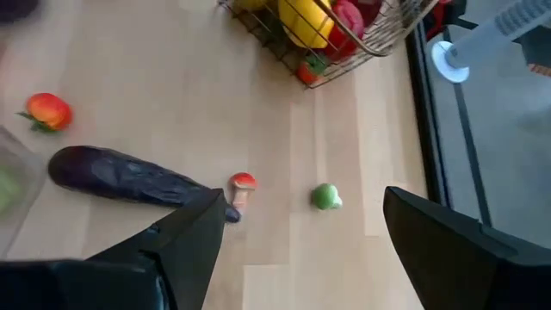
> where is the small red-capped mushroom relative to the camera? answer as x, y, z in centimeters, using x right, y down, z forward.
(-3.4, 3.6, 28.3)
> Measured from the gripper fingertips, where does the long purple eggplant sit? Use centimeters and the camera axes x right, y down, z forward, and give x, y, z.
(-13.0, 0.2, 12.2)
